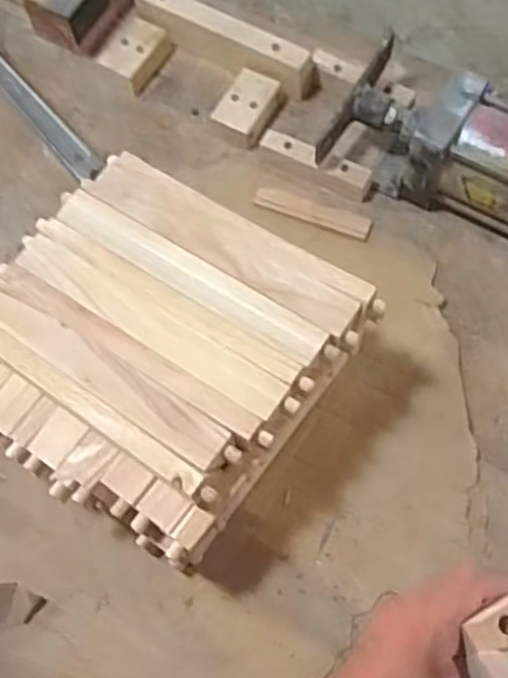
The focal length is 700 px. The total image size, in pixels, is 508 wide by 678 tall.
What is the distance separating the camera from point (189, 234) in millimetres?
591

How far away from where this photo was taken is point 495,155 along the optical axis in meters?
0.69

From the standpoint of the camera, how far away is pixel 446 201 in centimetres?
74.4

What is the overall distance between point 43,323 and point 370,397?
0.31m

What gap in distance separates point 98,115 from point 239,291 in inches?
15.01

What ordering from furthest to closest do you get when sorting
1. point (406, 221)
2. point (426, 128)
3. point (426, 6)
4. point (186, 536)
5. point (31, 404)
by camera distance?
point (426, 6), point (406, 221), point (426, 128), point (31, 404), point (186, 536)

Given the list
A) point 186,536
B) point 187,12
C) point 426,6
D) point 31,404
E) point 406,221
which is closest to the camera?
point 186,536

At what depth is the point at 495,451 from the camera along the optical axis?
0.66 m

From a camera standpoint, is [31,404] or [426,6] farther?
[426,6]

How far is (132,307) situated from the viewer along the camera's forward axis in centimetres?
56.3

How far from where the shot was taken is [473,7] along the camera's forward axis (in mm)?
1895

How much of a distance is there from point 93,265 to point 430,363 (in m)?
0.33

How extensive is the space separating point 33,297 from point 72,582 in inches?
10.22

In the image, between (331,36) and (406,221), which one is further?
(331,36)

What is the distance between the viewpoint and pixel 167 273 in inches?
22.79

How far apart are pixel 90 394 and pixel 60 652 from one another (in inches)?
9.70

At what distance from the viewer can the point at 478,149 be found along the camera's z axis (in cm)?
69.2

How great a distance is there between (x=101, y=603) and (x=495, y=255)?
1.719ft

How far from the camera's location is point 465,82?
71.5 centimetres

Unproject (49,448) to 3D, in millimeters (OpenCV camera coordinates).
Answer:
(-165, 90, 557)

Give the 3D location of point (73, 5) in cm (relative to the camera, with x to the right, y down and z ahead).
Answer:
(-20.2, -36.6, 83.9)

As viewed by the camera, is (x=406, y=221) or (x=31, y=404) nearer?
(x=31, y=404)

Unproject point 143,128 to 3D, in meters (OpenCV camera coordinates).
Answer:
(-0.125, -0.230, 0.826)
